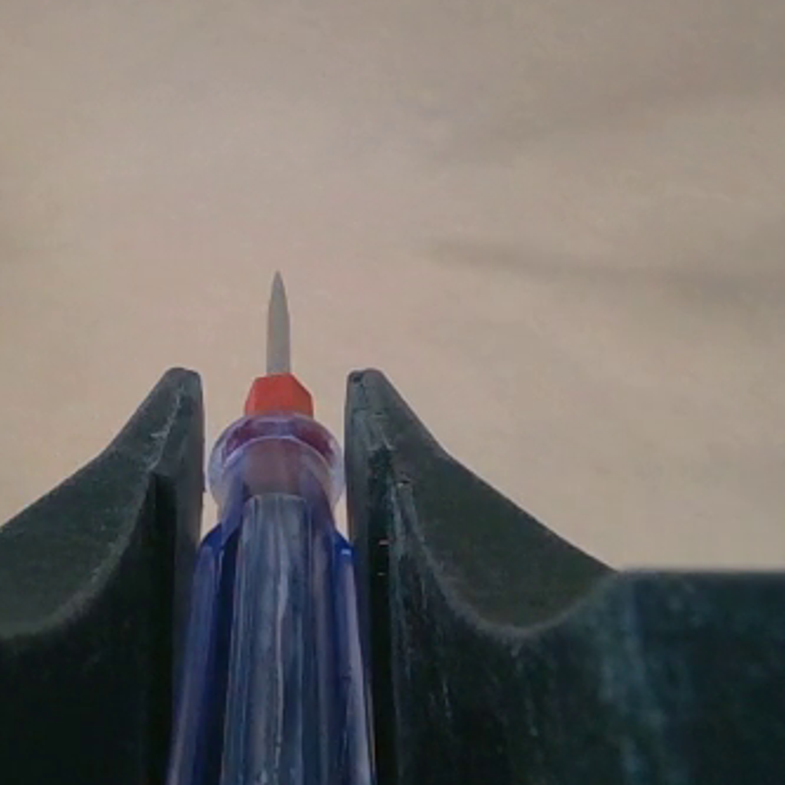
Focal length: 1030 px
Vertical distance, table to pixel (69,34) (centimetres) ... 0.0
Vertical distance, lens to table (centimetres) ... 26.7
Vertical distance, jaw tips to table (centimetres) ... 13.5
